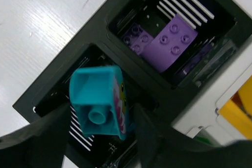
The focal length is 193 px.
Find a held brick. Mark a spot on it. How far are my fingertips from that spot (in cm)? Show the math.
Where the fingertips would meet: pixel (102, 107), depth ≈ 14.9 cm
Held brick: pixel (98, 101), depth ≈ 12.7 cm
Forward = object depth - fingertip depth = 12.7 - 14.9 = -2.2 cm
Right of the fingertips ≈ -0.2 cm
Down from the fingertips ≈ -0.7 cm
Total distance = sqrt(forward^2 + right^2 + down^2) = sqrt((-2.2)^2 + (-0.2)^2 + (-0.7)^2) = 2.3 cm
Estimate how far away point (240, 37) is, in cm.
15.7
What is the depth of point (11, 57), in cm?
29.1
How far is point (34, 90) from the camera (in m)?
0.16
